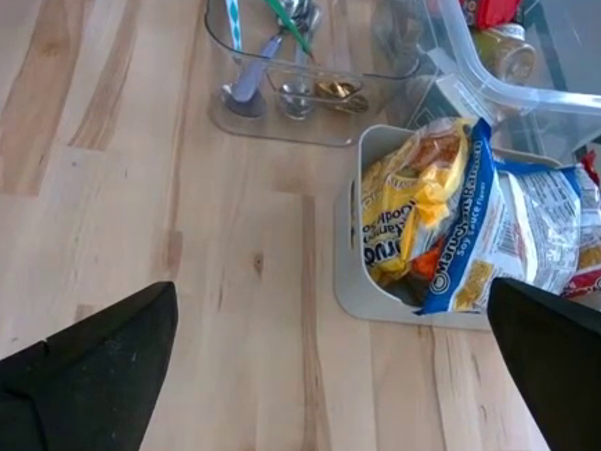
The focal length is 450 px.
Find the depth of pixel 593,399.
From the viewpoint of this photo, pixel 593,399 is 75 mm away.
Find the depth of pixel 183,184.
From the viewpoint of this photo, pixel 183,184 is 376 mm away.
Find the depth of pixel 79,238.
From the viewpoint of this photo, pixel 79,238 is 335 mm away.
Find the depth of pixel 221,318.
From the viewpoint of this photo, pixel 221,318 is 337 mm away.
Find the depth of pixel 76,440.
From the viewpoint of this photo, pixel 76,440 is 66 mm away.
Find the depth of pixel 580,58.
From the viewpoint of this photo, pixel 580,58 is 418 mm away.
